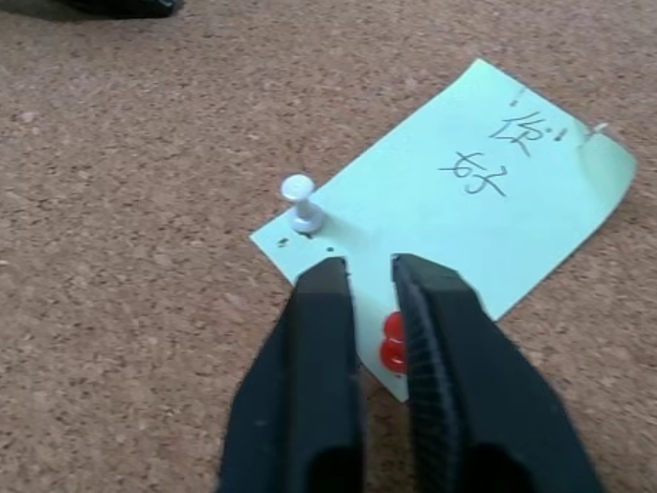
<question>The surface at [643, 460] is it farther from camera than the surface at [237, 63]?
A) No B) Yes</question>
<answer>A</answer>
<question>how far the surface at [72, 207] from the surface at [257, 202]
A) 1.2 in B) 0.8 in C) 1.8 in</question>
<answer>C</answer>
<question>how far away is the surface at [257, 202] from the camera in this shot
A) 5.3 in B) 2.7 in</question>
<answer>A</answer>
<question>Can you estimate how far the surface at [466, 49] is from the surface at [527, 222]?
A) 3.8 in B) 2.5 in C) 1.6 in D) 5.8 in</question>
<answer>B</answer>
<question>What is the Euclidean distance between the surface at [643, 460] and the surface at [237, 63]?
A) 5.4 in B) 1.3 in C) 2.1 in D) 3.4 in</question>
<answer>A</answer>
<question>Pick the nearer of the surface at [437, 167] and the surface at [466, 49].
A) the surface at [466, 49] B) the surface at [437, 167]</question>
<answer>B</answer>
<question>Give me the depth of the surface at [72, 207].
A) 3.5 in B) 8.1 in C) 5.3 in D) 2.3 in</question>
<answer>C</answer>
